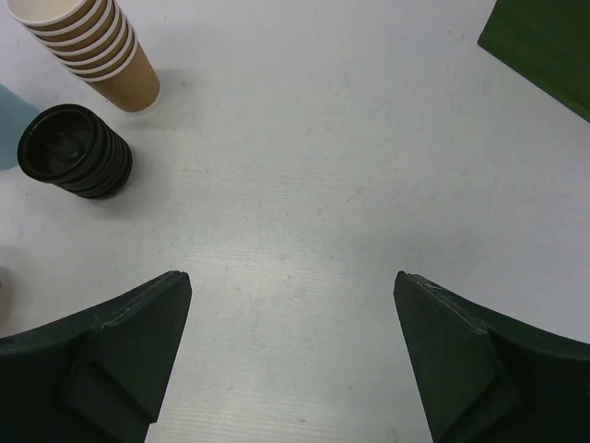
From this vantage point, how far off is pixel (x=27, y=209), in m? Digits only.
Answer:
0.461
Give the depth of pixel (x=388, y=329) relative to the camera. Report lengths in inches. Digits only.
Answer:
14.4
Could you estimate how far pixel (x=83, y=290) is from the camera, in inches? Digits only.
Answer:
16.5
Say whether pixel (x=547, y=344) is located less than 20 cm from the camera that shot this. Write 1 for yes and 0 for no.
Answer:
1
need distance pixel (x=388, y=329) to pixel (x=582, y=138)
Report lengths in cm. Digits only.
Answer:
30.4
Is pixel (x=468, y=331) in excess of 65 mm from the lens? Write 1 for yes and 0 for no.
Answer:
1
